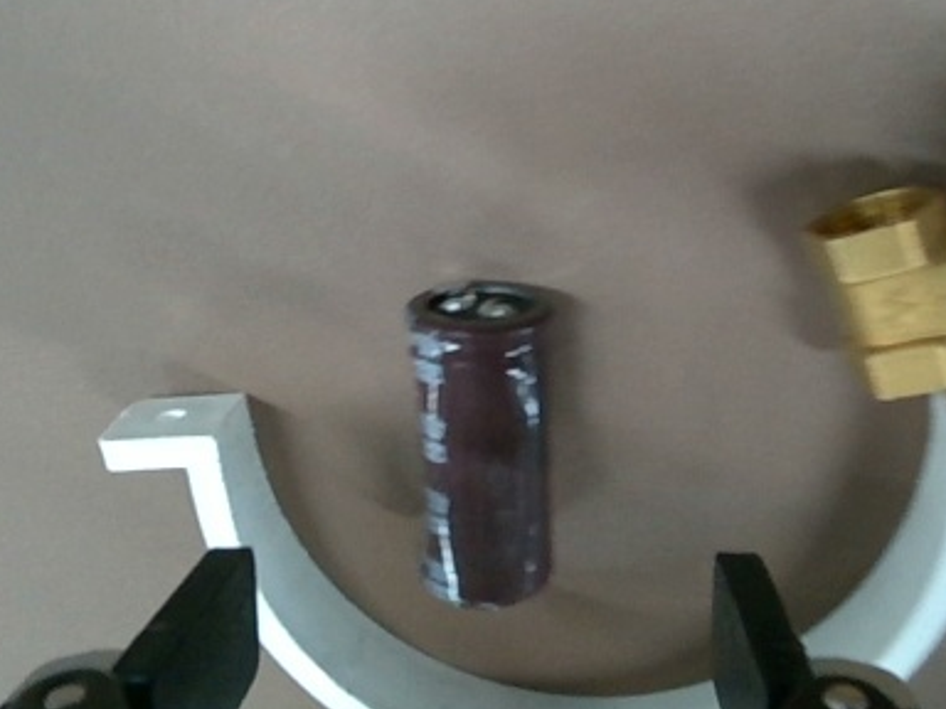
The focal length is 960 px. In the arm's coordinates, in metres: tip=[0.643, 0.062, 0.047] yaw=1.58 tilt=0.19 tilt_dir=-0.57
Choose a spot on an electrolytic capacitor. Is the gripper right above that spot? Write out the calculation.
Electrolytic capacitor: at (479, 441)
Where the gripper would land: (505, 533)
Gap right in the picture ≈ -0.004 m
Gap up in the picture ≈ 0.021 m
Picture right, in the arm's axes = (cos(yaw), sin(yaw)) = (cos(1.58), sin(1.58)) = (-0.009, 1.000)
Picture up, in the arm's axes = (-sin(yaw), cos(yaw)) = (-1.000, -0.009)
Move = gap right * picture right + gap up * picture up = -0.004 * (-0.009, 1.000) + 0.021 * (-1.000, -0.009) = (-0.021, -0.004) m
New position = tip + move = (0.643, 0.062) + (-0.021, -0.004) = (0.622, 0.058) m
Distance to move = sqrt((-0.021)^2 + (-0.004)^2) = 0.021 m
Lined up (within 0.02 m)? 0.021 >= 0.02, so no
